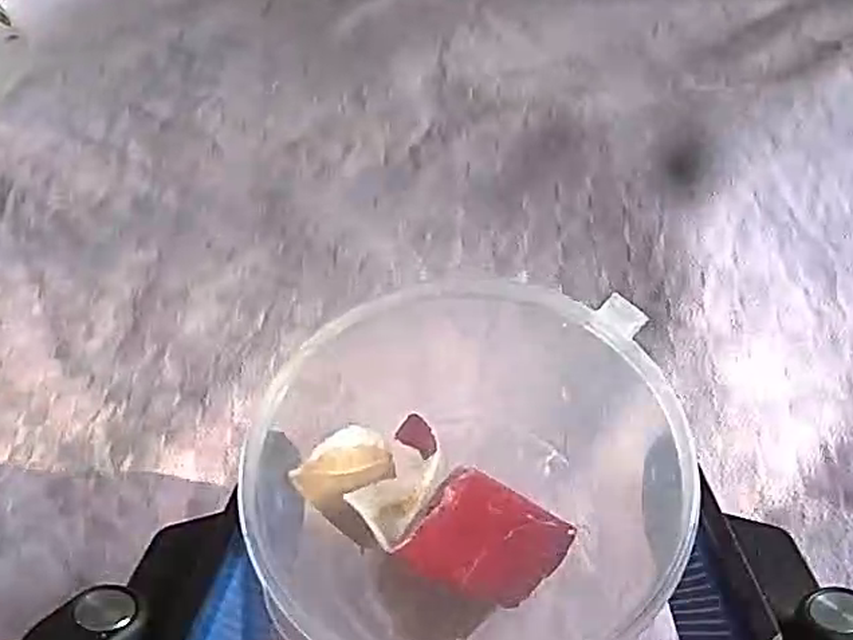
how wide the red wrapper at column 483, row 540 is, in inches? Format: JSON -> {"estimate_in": 0.6}
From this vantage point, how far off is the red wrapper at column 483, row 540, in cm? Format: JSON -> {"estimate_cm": 9.1}
